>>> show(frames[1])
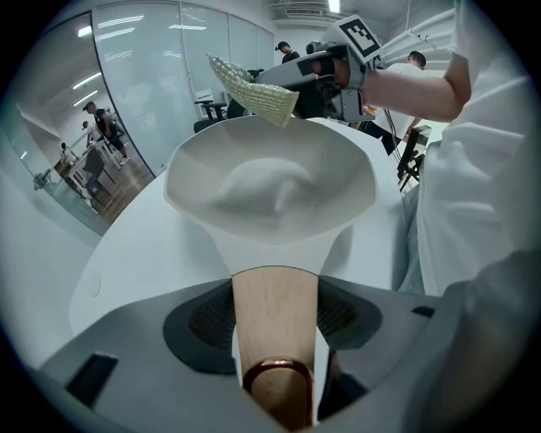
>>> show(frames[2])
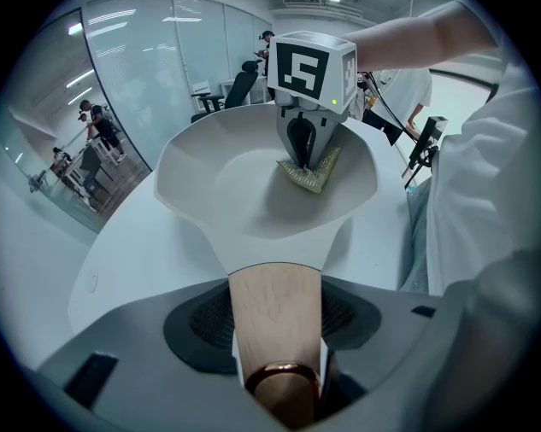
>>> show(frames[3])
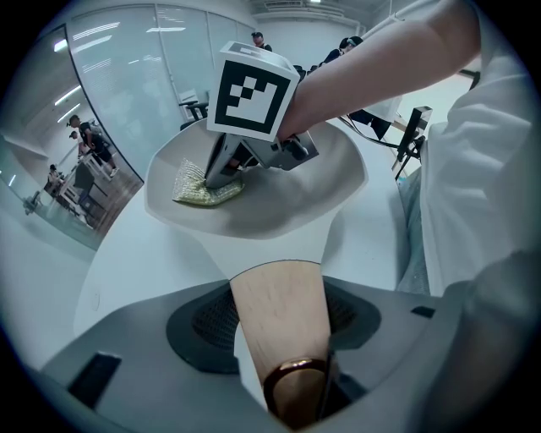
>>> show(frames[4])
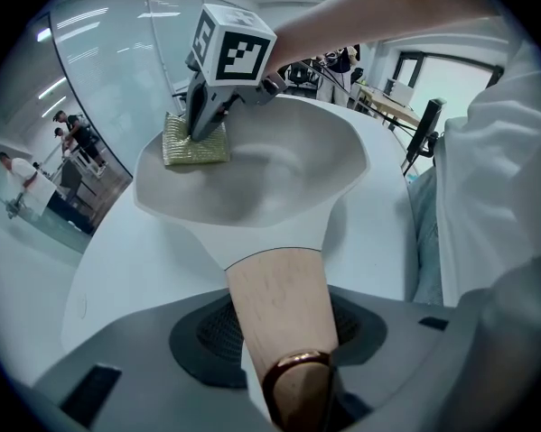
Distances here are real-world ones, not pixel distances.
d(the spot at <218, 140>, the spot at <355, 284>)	12.5 inches.
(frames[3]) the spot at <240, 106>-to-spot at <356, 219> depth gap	5.0 inches.
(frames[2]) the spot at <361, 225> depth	8.0 inches.
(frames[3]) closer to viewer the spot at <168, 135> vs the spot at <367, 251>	The spot at <367, 251>.
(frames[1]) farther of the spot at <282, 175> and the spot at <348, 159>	The spot at <282, 175>.
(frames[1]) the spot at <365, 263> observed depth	7.1 inches.
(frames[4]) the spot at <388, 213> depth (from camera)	8.1 inches.
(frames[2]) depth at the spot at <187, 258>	6.6 inches.
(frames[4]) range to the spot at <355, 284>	6.0 inches.
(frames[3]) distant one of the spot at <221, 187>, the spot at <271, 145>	The spot at <221, 187>.
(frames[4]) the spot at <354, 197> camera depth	8.9 inches.
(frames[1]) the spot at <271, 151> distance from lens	11.3 inches.
